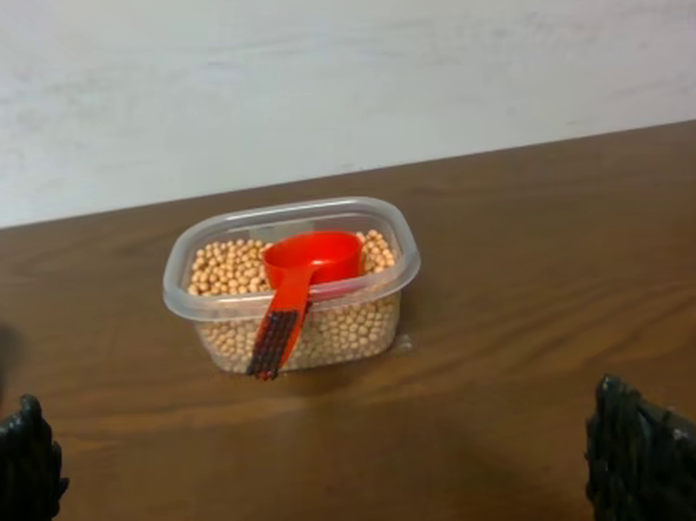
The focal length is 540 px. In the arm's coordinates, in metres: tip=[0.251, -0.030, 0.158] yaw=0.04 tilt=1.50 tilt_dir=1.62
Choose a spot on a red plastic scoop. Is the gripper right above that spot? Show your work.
Red plastic scoop: pixel (305, 267)
Where the gripper would land: below the picture
Offset right in the picture ≈ -0.014 m
Offset up in the picture ≈ 0.215 m
Picture right, in the arm's axes = (cos(yaw), sin(yaw)) = (cos(0.04), sin(0.04)) = (0.999, 0.040)
Picture up, in the arm's axes = (-sin(yaw), cos(yaw)) = (-0.040, 0.999)
Move = offset right · picture right + offset up · picture up = -0.014 · (0.999, 0.040) + 0.215 · (-0.040, 0.999) = (-0.023, 0.214) m
Goal = tip + move = (0.251, -0.030) + (-0.023, 0.214) = (0.228, 0.184) m
Distance to move = √((-0.023)² + 0.214²) = 0.215 m
Lined up (within 0.02 m)? 0.215 ≥ 0.02, so no
